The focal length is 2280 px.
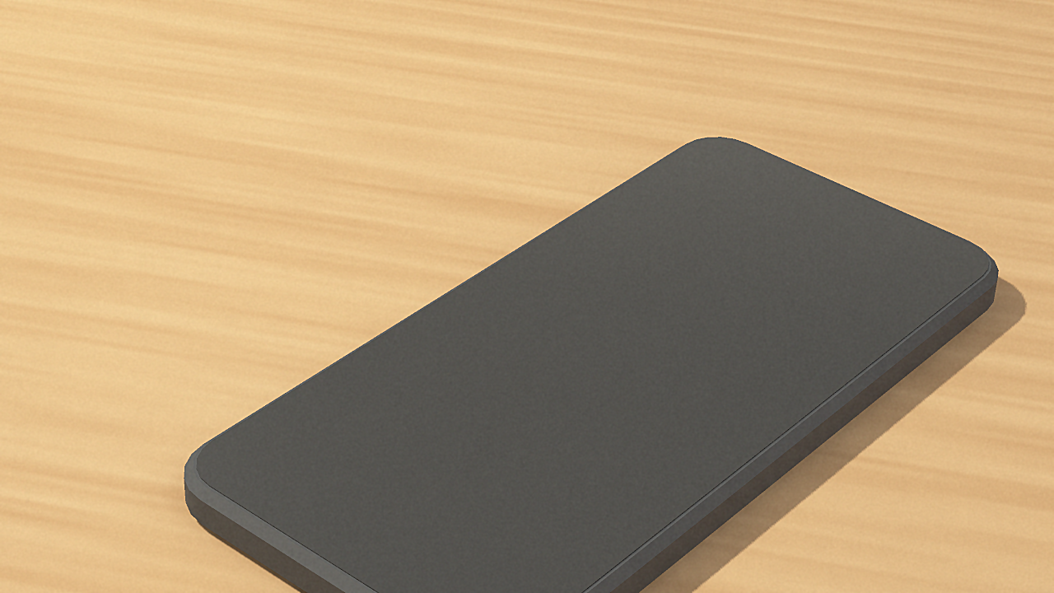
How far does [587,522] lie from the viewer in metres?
0.350

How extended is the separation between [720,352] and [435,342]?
4.8cm

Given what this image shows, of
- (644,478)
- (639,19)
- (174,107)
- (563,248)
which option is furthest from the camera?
(639,19)

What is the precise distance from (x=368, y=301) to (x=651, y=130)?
0.271ft

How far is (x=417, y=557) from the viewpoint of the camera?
1.121 feet

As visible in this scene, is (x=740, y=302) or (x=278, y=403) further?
(x=740, y=302)

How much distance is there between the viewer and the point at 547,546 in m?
0.345

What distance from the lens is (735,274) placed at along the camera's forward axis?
40.6 cm

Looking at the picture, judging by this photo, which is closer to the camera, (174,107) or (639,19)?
(174,107)

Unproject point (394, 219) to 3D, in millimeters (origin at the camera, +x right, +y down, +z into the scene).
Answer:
(-25, -15, 432)

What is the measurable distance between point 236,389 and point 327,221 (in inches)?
2.13

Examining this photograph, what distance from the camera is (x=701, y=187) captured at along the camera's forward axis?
0.430 meters

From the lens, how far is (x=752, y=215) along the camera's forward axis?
422 millimetres

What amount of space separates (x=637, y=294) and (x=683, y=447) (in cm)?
4.3

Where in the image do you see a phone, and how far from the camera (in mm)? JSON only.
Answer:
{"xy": [596, 388], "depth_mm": 377}

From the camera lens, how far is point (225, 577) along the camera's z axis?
349 millimetres

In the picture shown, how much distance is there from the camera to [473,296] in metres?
0.398

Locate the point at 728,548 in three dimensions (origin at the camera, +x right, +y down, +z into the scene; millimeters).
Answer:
(32, 39, 358)
